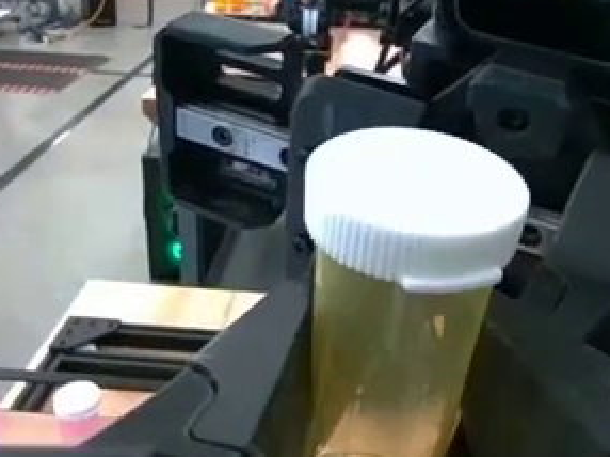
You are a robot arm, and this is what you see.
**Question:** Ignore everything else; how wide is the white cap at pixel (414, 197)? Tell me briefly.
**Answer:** 2.7cm wide.

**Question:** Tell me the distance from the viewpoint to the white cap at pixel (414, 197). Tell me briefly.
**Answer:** Depth: 8.5cm.

